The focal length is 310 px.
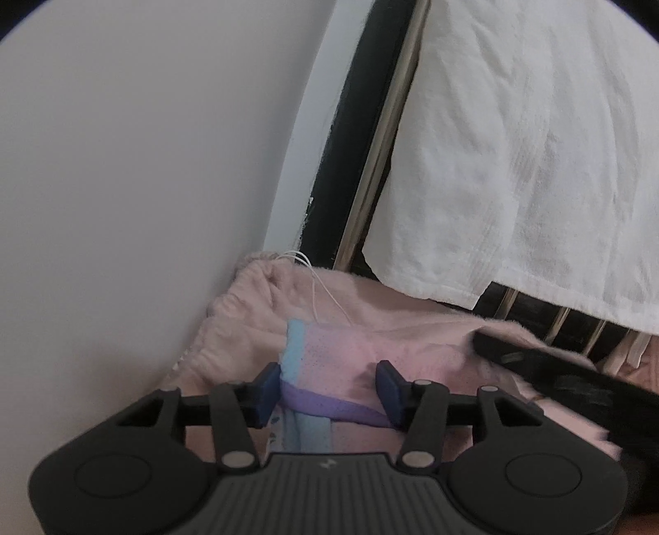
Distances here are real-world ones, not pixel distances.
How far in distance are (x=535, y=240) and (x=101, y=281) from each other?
0.425 metres

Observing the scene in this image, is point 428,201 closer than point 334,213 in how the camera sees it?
Yes

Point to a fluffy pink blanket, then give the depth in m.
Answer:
(243,325), 0.263 m

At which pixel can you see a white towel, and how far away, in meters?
(515, 165), 0.266 meters

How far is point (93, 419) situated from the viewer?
0.128 m

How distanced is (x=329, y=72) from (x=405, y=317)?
0.385 metres

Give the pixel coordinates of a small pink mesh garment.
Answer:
(342, 350)

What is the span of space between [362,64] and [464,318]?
396 mm

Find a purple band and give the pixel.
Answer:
(330,408)

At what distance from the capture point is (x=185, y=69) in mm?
125

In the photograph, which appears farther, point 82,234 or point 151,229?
point 151,229

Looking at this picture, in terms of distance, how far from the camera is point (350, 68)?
1.243 ft

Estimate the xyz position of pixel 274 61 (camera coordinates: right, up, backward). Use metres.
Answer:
(-0.058, 0.248, -0.247)

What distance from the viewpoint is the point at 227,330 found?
0.254 m

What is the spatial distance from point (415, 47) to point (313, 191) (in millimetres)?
269

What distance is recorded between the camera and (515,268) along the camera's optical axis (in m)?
0.331

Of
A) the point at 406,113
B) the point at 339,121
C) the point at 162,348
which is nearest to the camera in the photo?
the point at 162,348

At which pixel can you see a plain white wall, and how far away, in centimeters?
[124, 165], 11.5 centimeters

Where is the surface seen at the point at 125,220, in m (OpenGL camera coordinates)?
(-0.108, 0.041, -0.132)

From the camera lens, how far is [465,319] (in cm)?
34.9

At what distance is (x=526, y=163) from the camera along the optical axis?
267mm

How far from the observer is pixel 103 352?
0.135 m

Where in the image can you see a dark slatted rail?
[342,165]
